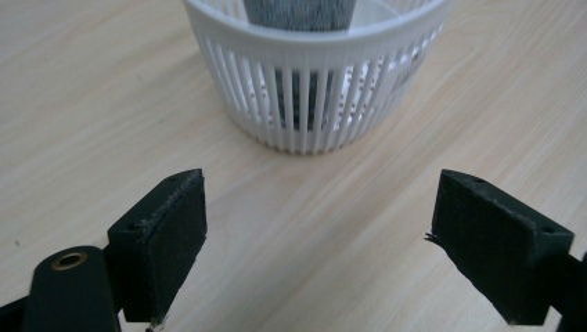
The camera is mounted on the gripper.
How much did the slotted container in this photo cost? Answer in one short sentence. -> The photo can't tell us what the container cost.
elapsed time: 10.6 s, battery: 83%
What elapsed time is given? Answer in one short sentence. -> The elapsed time is 10.6 s.
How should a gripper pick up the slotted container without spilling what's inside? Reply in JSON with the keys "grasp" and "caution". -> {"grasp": "pinch the rim or wall gently and lift straight up", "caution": "keep it level and avoid squeezing the thin slats hard"}
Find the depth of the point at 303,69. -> 0.132 m
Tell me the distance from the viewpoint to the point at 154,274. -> 0.066 m
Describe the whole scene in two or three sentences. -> A white plastic basket with slotted sides sits on a light wood-grain surface, with something grey inside it. Two dark gripper fingers reach in from the lower left and lower right, with an open gap between them.
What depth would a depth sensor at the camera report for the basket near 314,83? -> 0.143 m
